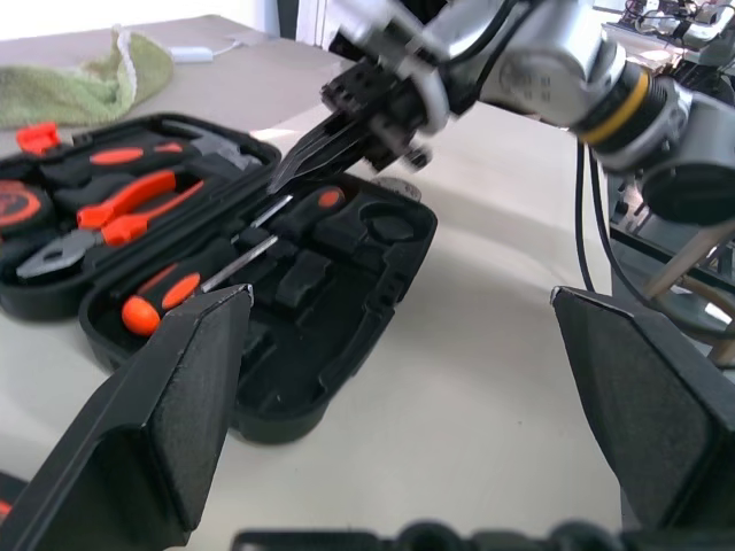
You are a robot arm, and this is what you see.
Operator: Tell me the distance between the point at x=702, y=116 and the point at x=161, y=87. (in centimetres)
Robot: 47.6 cm.
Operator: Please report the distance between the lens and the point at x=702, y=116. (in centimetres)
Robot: 27.4 cm.
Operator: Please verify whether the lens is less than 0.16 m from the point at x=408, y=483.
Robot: No.
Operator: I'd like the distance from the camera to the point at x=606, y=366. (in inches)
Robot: 3.3 in.
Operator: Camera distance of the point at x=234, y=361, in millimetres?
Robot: 91 mm.
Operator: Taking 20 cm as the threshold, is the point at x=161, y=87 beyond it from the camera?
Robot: Yes.
